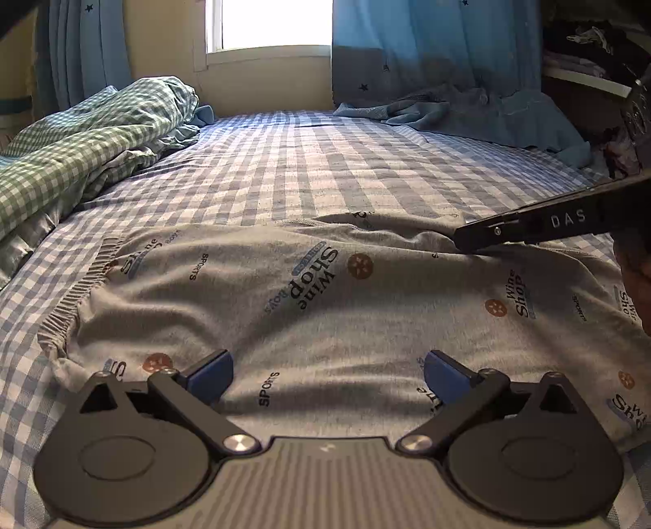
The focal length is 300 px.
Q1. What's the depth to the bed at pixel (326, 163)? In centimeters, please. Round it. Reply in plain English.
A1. Roughly 44 centimetres.

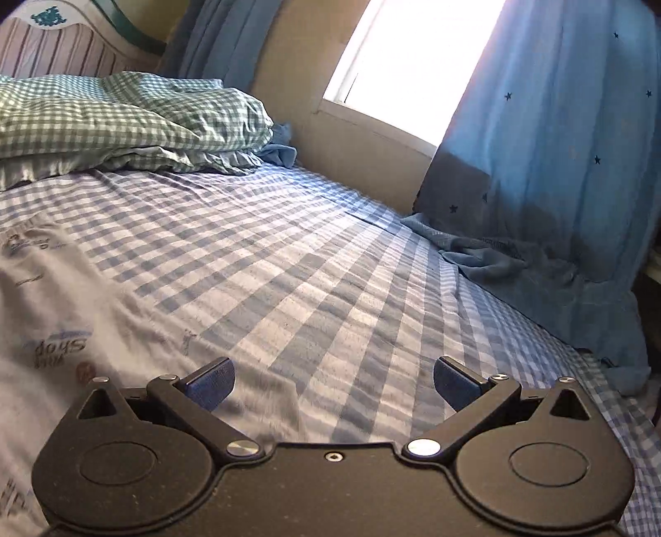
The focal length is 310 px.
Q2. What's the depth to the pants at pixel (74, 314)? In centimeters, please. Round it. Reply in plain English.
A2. Roughly 15 centimetres.

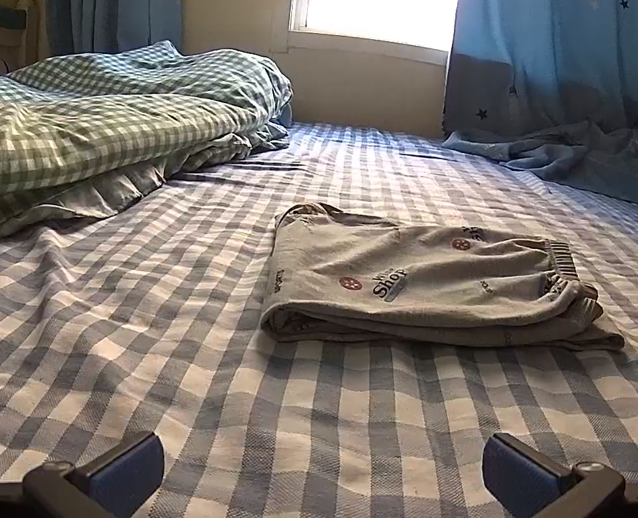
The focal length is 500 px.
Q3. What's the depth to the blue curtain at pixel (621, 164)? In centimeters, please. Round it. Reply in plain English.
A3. Roughly 123 centimetres.

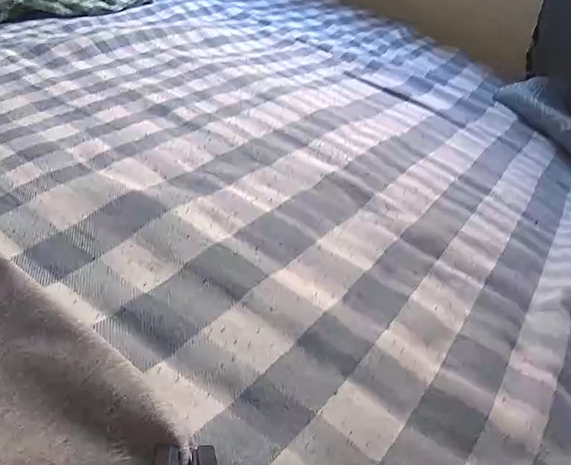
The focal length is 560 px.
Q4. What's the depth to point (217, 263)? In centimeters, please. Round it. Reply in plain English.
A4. Roughly 27 centimetres.

